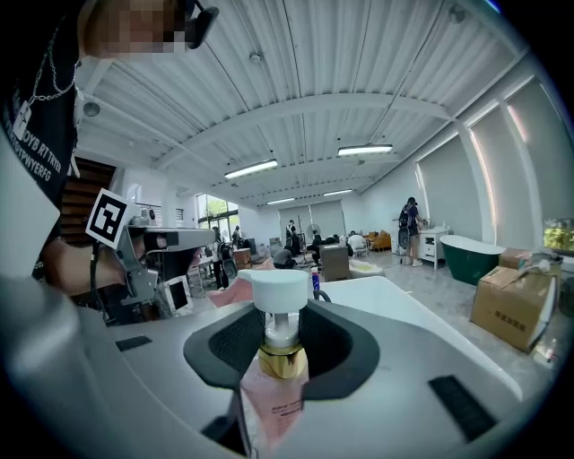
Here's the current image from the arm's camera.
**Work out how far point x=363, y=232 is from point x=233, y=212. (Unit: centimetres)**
572.0 centimetres

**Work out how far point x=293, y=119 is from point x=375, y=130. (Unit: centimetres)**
149.8 centimetres

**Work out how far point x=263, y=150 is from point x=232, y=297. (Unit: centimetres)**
263.3 centimetres

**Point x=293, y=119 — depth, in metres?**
1.743 metres

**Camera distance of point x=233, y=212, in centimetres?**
577.5 centimetres

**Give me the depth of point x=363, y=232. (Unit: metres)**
5.237 metres

